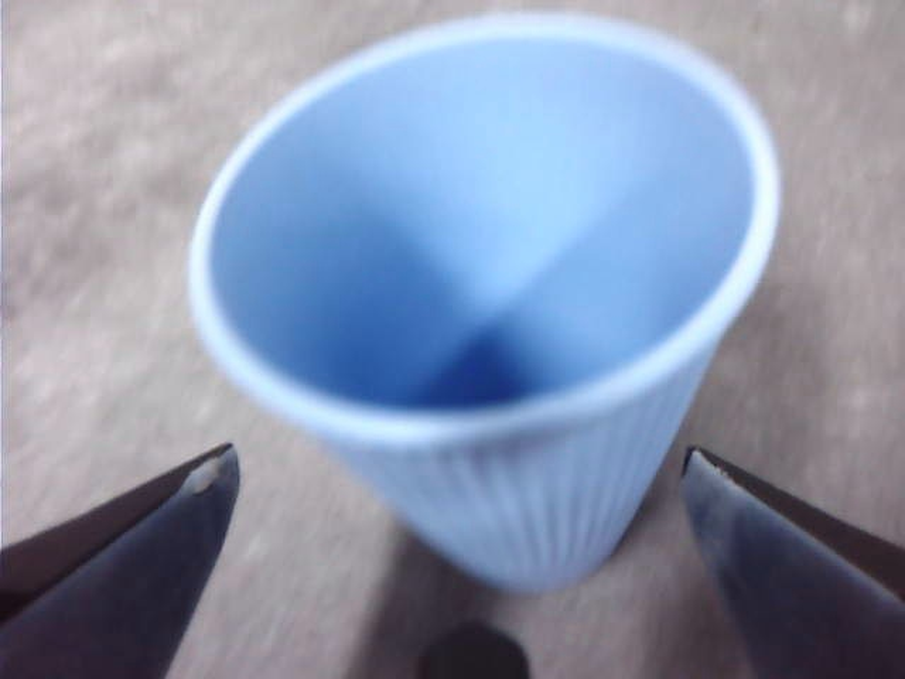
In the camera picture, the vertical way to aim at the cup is up.
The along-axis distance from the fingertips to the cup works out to 2 cm.
